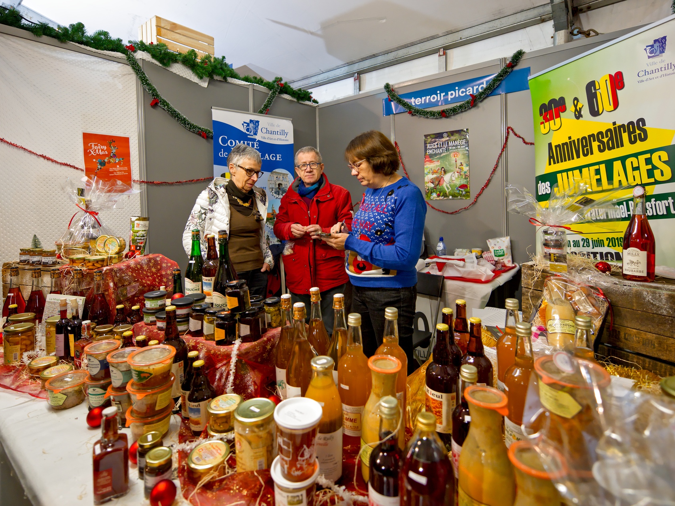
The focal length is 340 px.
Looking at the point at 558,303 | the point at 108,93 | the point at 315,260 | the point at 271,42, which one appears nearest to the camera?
the point at 558,303

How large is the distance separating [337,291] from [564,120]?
2173 mm

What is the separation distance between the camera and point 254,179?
242cm

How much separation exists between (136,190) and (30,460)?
7.39 ft

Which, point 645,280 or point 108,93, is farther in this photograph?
point 108,93

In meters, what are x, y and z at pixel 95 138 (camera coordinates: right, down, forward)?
(-2.06, -0.97, 2.89)

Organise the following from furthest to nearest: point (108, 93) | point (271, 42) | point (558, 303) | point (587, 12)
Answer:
point (271, 42)
point (587, 12)
point (108, 93)
point (558, 303)

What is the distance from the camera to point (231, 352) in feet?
3.61

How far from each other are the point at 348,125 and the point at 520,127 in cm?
201

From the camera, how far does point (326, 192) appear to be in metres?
2.47

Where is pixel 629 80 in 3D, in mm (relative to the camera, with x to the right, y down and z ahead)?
(1895, -1117, 2221)

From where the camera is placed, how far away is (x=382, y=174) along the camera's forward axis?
6.19ft

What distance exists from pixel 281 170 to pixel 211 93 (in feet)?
3.54

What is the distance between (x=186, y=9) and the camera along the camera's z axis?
3.75m

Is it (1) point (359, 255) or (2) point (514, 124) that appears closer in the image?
(1) point (359, 255)

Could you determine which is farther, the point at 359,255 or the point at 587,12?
the point at 587,12

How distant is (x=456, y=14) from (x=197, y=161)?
354 centimetres

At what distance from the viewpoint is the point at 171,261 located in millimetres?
1944

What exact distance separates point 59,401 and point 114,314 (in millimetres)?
584

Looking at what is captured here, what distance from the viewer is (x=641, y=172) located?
2.20m

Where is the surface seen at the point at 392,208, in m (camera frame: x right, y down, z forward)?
(0.30, -0.24, 1.82)

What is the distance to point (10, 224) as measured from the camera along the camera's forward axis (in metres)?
2.49

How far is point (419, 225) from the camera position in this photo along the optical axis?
1791 mm
